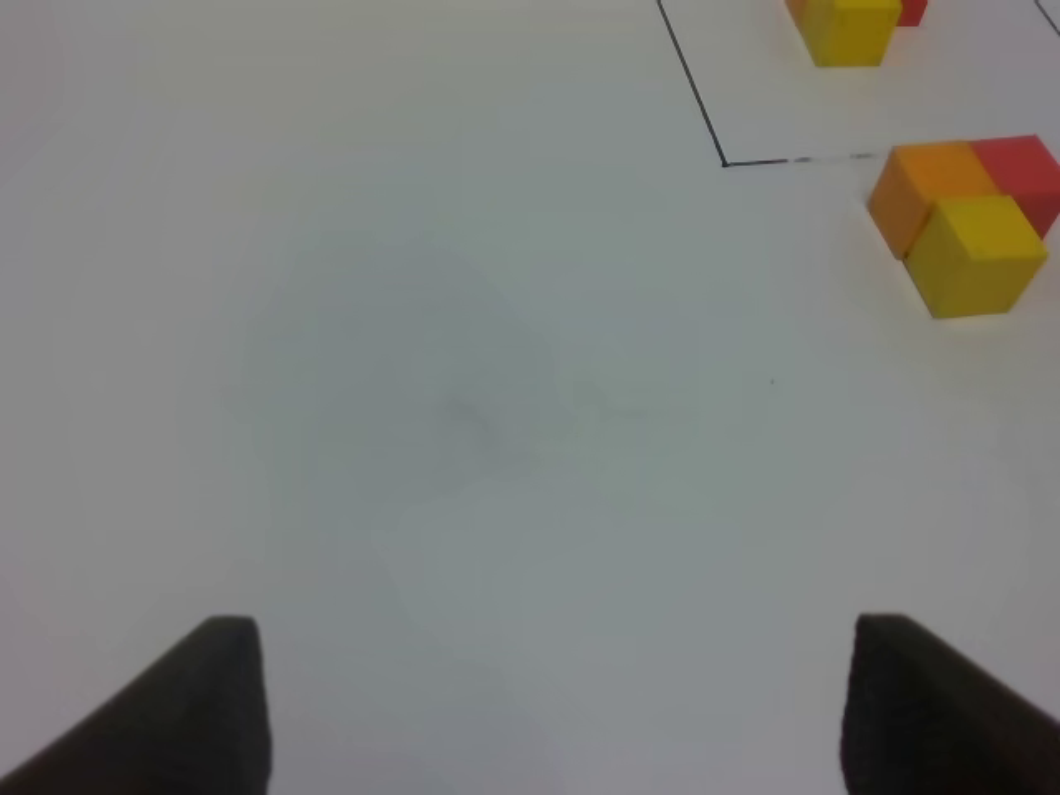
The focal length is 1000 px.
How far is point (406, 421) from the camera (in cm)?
43.4
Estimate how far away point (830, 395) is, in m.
0.452
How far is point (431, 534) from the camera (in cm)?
40.2
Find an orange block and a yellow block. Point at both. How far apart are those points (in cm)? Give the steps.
Orange block: at (921, 174), depth ≈ 48.8 cm
Yellow block: at (978, 255), depth ≈ 45.4 cm
Offset across the image ≈ 4.5 cm
Depth offset = 48.8 - 45.4 = 3.4 cm
Total distance = √(offset across the image² + depth offset²) = √(4.5² + 3.4²) = 5.6 cm
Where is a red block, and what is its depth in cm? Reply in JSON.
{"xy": [1021, 166], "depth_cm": 48.9}
